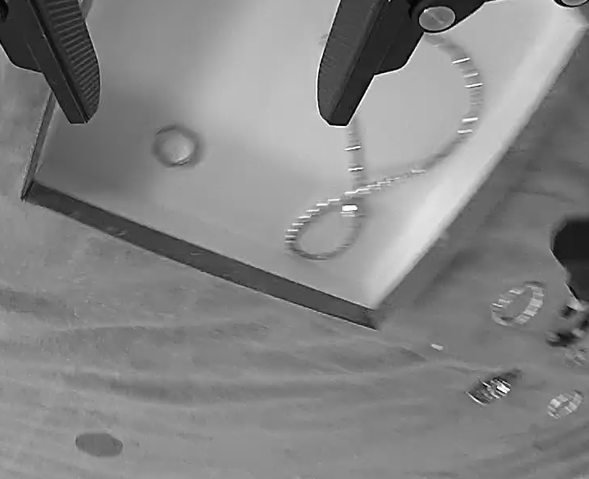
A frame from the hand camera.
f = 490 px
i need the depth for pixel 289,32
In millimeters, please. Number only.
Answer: 208
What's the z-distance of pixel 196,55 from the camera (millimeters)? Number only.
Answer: 205
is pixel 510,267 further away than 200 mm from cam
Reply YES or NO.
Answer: YES.
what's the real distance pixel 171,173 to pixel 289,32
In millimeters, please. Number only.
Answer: 90
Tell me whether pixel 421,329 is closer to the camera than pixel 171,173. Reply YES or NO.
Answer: NO.
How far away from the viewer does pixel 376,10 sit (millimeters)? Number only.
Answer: 73
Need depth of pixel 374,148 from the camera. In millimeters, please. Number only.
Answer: 248
